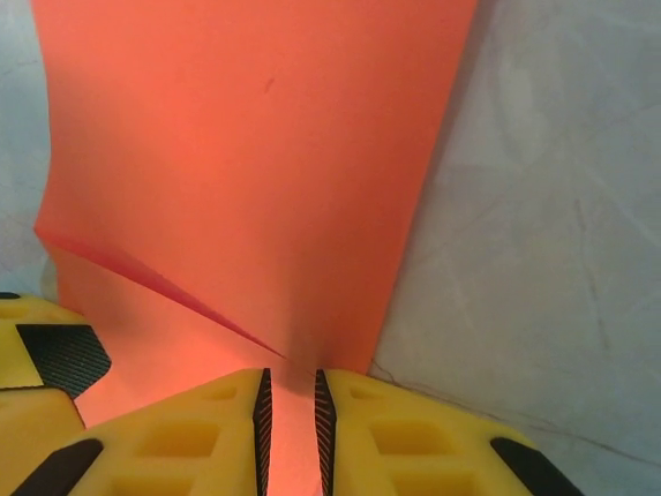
how far left-right is the orange sheet at pixel (249, 91) relative to the hand
Give it in cm.

Left by 0.8 centimeters

how far forward along the gripper's axis is the orange sheet at pixel (249, 91) relative to the finger tips
Give it in cm.

1.5 centimeters

